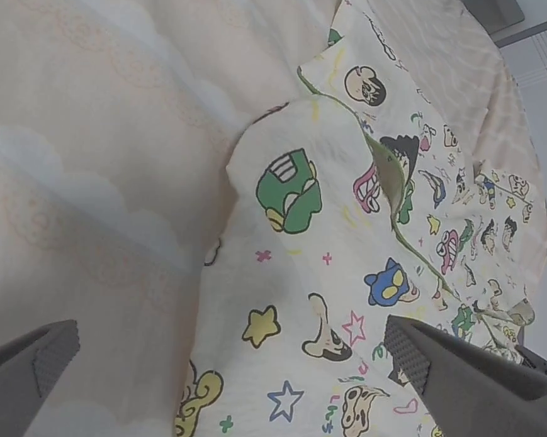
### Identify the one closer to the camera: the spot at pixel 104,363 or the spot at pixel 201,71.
The spot at pixel 104,363.

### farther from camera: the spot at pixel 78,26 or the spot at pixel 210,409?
The spot at pixel 210,409.

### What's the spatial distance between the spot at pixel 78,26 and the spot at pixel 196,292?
127 millimeters.

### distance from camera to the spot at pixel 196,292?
139 millimeters.

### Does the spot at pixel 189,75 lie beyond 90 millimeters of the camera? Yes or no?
Yes.

